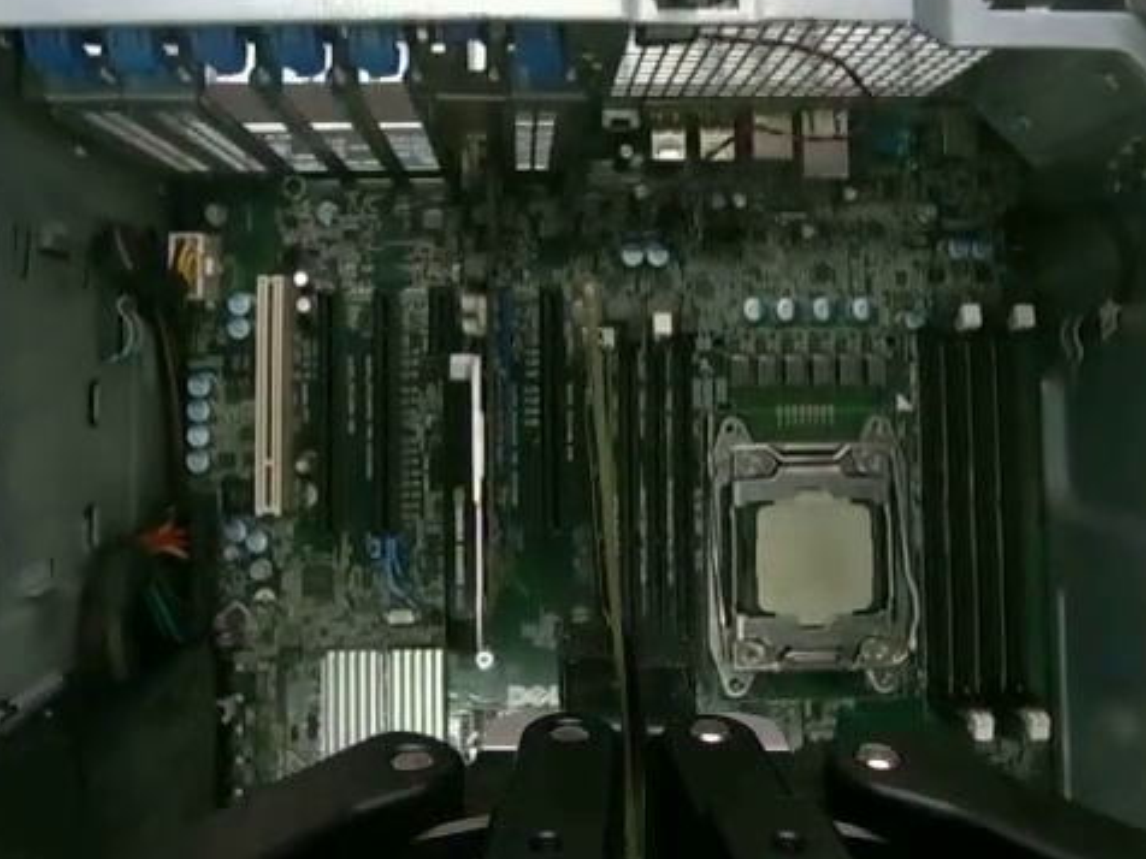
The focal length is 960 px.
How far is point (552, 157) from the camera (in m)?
0.33
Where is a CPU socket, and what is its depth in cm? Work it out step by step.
Position in the image: (812, 588)
Edge pixels: (806, 443), (814, 669)
Size in the image = √((814 − 806)² + (669 − 443)²) = 226 px
True size ≈ 8.3 cm
Distance from the camera = focal length × true size ÷ size in the image = 960 × 8.3 ÷ 226 = 35.3 cm
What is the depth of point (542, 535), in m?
0.35
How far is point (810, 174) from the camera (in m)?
0.34
